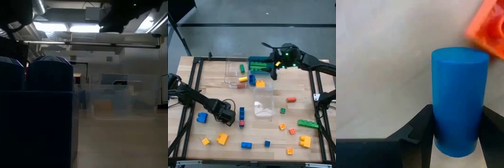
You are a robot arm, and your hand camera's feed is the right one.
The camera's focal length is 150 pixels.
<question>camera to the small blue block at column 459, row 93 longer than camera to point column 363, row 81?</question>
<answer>No.</answer>
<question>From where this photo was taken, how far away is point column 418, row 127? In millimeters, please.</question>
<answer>69</answer>
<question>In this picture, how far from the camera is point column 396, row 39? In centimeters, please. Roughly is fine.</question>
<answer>10</answer>
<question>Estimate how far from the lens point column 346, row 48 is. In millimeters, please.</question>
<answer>103</answer>
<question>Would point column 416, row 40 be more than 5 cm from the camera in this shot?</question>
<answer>Yes.</answer>
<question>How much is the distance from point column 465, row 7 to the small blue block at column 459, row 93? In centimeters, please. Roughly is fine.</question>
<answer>6</answer>
